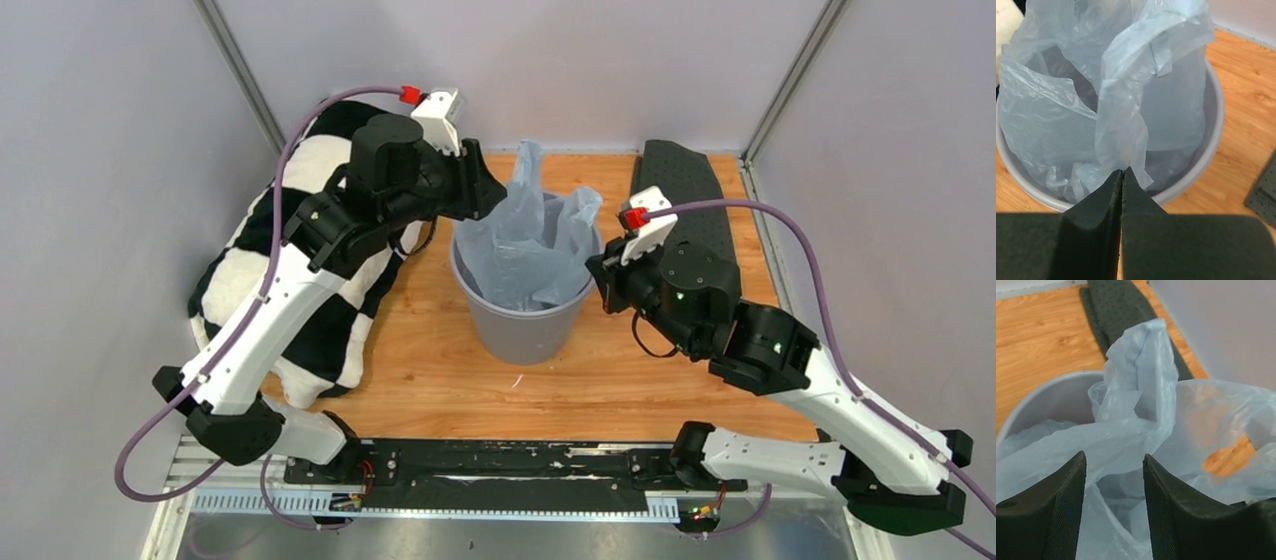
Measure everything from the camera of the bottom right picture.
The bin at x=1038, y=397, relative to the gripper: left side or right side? Left.
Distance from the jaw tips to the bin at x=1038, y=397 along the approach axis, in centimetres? Approx. 11.5 centimetres.
